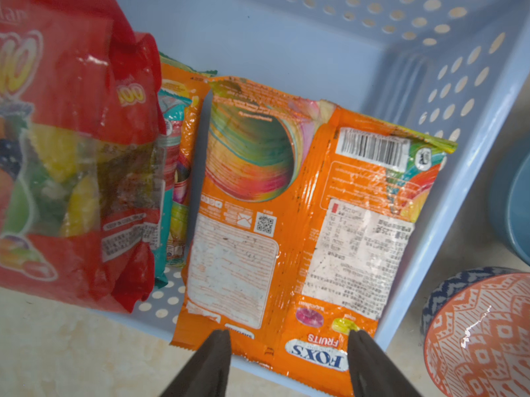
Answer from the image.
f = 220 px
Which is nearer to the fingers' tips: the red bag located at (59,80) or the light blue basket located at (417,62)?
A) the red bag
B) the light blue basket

A)

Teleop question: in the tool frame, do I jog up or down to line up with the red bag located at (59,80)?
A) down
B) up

B)

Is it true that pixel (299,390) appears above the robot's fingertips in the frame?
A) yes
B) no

B)

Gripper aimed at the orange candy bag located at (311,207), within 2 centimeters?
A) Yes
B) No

B)

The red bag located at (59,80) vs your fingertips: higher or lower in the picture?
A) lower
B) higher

B)

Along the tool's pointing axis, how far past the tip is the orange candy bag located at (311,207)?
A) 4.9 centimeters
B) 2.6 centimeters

A)

